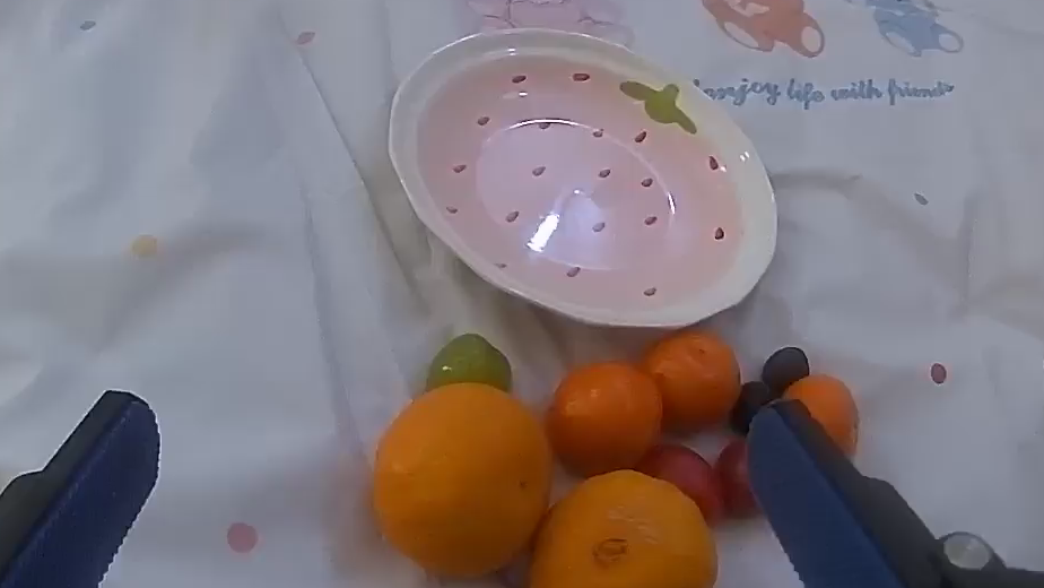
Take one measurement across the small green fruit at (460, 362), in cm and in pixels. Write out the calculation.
Actual size: about 2.9 cm
Edges: (432, 362), (509, 363)
Apparent size = sqrt((509 - 432)^2 + (363 - 362)^2) = 77 px
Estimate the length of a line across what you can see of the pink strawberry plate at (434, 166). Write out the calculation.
Actual size: about 19.9 cm
Edges: (404, 82), (760, 277)
Apparent size = sqrt((760 - 404)^2 + (277 - 82)^2) = 406 px
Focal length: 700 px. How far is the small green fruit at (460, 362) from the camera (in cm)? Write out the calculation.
Depth = focal length * actual size / apparent size = 700 * 2.9 / 77 = 26.4 cm
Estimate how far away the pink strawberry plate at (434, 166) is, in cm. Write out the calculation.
Depth = focal length * actual size / apparent size = 700 * 19.9 / 406 = 34.3 cm
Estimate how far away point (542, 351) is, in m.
0.281
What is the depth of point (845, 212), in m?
0.350
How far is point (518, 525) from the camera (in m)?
0.200
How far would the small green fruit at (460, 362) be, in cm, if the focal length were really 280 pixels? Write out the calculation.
Depth = focal length * actual size / apparent size = 280 * 2.9 / 77 = 10.5 cm
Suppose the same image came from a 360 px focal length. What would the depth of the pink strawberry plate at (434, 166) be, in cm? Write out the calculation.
Depth = focal length * actual size / apparent size = 360 * 19.9 / 406 = 17.6 cm
